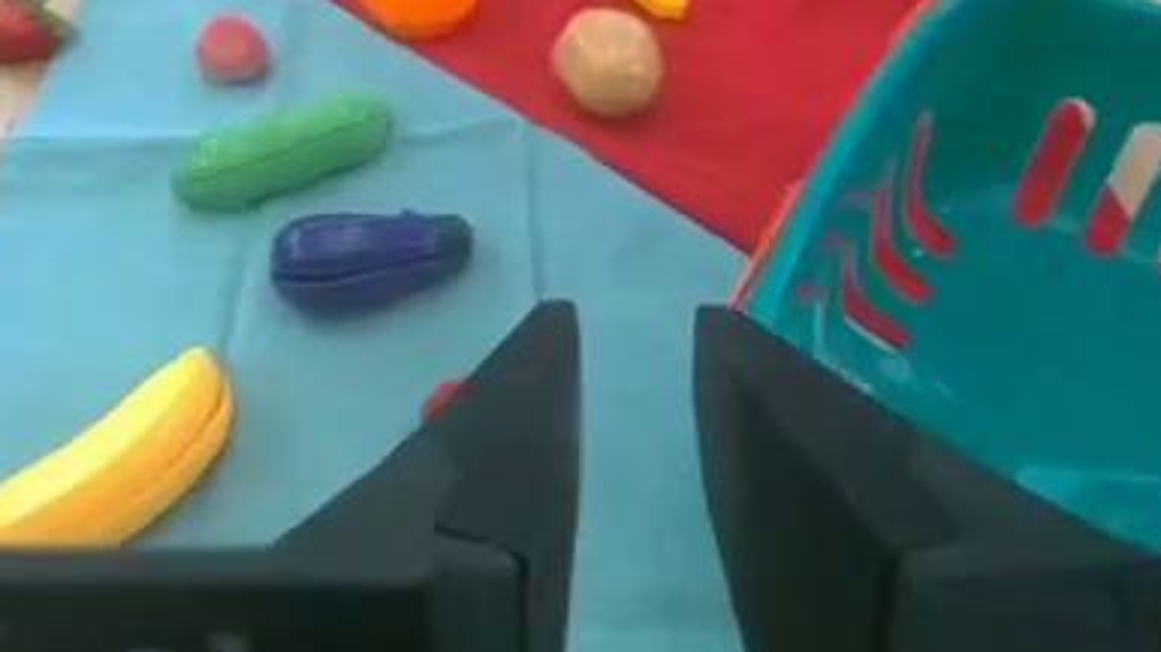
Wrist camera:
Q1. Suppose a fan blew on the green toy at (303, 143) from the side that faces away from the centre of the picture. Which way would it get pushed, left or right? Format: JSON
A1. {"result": "right"}

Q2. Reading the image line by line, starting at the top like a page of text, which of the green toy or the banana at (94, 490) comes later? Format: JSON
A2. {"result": "the banana"}

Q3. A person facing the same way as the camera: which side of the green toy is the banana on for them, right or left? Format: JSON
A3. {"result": "left"}

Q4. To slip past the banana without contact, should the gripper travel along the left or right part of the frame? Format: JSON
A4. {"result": "right"}

